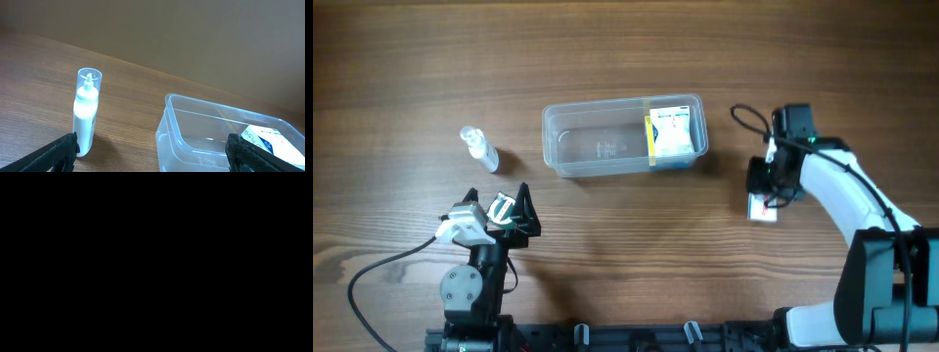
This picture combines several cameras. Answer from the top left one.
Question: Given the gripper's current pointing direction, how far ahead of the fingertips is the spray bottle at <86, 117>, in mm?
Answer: 89 mm.

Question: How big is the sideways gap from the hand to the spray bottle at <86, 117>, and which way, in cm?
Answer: Left by 8.4 cm.

